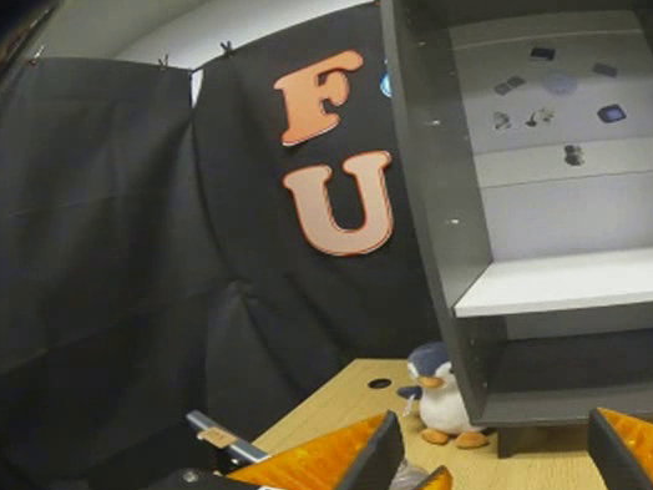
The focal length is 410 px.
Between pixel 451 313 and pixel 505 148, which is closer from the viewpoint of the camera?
pixel 451 313

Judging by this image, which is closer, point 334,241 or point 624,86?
point 624,86

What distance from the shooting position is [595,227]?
598 mm

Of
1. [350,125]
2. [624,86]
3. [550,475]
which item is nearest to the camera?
[550,475]

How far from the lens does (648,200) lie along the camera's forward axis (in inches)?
21.33

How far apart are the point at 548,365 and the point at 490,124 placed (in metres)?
0.53

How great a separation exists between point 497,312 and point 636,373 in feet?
0.95

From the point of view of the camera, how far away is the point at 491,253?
69.9cm

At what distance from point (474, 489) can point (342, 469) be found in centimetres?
48.8

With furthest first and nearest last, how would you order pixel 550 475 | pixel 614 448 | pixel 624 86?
pixel 624 86
pixel 550 475
pixel 614 448

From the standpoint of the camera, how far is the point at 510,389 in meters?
0.55

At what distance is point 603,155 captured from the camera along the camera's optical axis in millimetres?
577

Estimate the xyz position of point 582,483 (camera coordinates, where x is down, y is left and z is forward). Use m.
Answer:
(0.352, -0.289, 0.342)

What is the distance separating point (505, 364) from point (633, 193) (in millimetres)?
441

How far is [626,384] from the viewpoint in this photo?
0.43m

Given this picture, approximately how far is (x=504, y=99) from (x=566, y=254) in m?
0.37

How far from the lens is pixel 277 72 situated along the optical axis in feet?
3.89

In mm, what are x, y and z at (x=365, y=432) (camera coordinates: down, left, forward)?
(71, -8, 122)

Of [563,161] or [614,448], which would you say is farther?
[563,161]

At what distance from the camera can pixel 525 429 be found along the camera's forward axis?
0.51 meters

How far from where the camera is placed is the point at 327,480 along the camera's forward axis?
0.09 metres

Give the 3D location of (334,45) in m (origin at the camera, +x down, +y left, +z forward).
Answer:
(-0.672, 0.035, 1.084)

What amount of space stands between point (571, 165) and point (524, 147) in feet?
0.32
